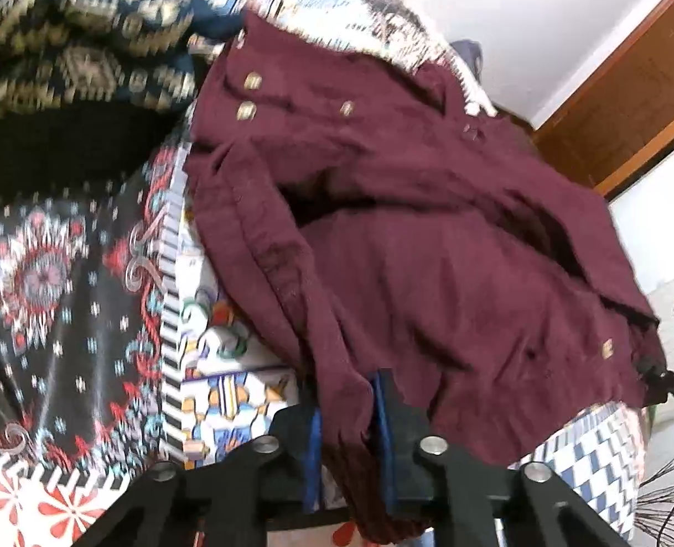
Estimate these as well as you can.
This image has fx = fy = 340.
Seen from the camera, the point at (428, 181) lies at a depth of 207 mm.
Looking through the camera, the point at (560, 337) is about 166 mm away.
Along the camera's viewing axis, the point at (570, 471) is 134 mm out.
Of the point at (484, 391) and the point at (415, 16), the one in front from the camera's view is the point at (484, 391).
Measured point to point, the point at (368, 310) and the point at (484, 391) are 64 mm apart.
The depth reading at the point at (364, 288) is 153 mm.
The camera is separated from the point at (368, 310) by 149 mm.
